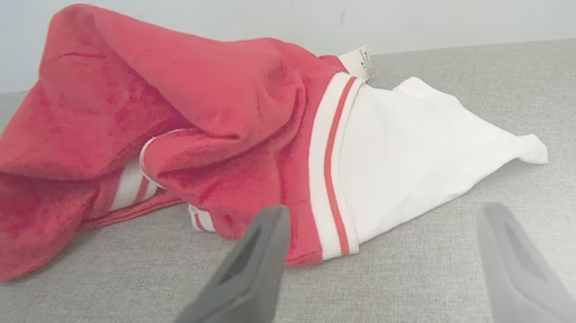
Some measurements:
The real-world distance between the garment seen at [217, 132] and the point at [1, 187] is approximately 11.0 cm.
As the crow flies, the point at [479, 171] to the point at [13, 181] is 22.6 cm.
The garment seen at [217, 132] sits 22.2 cm from the camera.
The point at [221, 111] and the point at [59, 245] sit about 11.6 cm from each other.
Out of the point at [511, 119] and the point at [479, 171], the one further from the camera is the point at [511, 119].
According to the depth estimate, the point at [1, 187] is 25.4 cm from the camera.
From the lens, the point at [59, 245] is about 26.9 cm away.
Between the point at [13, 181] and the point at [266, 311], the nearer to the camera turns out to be the point at [266, 311].
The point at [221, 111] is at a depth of 22.6 cm.
